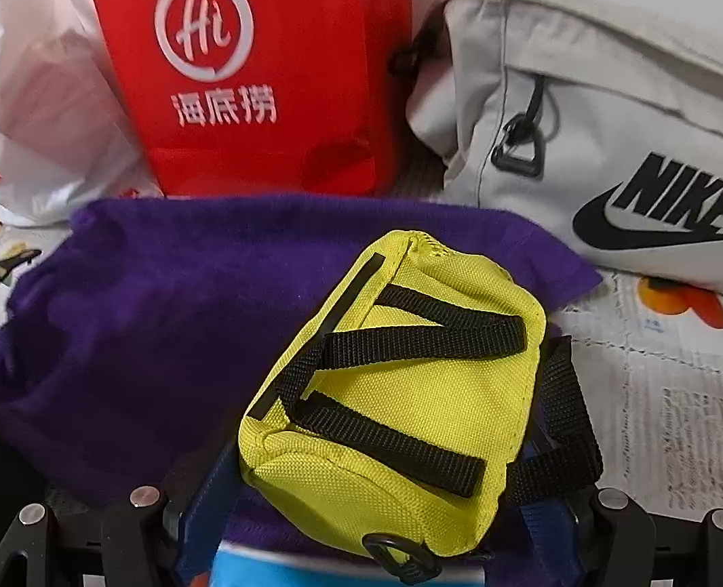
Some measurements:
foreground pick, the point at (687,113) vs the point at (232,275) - the point at (687,113)
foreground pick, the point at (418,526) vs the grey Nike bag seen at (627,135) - the point at (418,526)
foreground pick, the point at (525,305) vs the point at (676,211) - the point at (525,305)
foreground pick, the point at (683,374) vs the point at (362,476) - the point at (362,476)
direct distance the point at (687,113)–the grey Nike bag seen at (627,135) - 4.7 cm
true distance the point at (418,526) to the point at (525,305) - 7.0 cm
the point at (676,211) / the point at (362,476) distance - 24.7 cm
